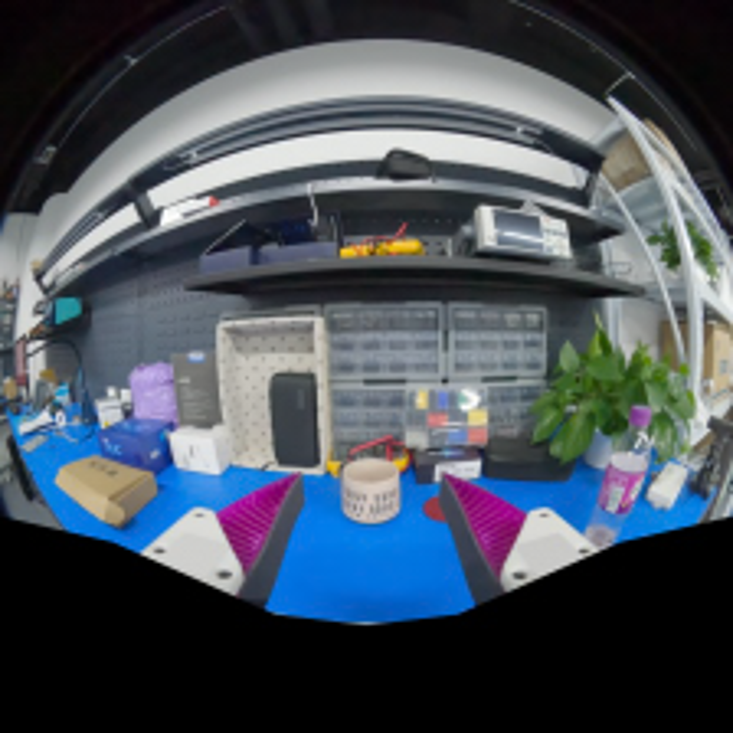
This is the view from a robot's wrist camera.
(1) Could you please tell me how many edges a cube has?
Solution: A cube has twelve edges.
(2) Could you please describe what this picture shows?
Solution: A two-fingered gripper with magenta ridged pads reaches over a blue workbench holding a cup, boxes, a bottle, a leafy plant and storage drawers, with shelves of equipment above.
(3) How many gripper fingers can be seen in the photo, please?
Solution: There are two gripper fingers.
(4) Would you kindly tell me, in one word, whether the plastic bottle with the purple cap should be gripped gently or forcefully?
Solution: Gently
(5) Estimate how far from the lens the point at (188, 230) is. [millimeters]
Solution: I'd estimate 663 millimetres.
